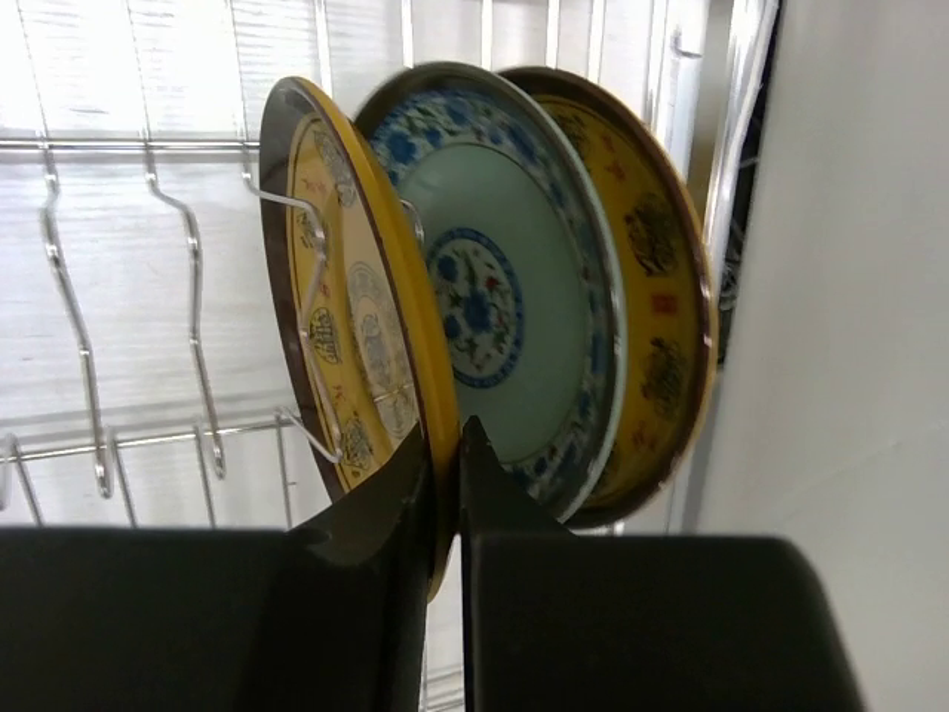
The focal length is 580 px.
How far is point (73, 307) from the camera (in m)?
0.223
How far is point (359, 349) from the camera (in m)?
0.201
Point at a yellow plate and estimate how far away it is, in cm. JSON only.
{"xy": [670, 310], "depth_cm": 16.1}
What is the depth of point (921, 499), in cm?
27.9
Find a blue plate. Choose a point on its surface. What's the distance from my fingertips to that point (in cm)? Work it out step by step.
Where the fingertips would meet: at (450, 429), depth ≈ 14.9 cm
Blue plate: at (519, 251), depth ≈ 17.0 cm
Ahead = object depth − fingertip depth = 17.0 − 14.9 = 2.1 cm
Right of the fingertips ≈ 1.9 cm
Down from the fingertips ≈ -5.0 cm
Total distance = √(ahead² + right² + down²) = √(2.1² + 1.9² + (-5.0)²) = 5.7 cm
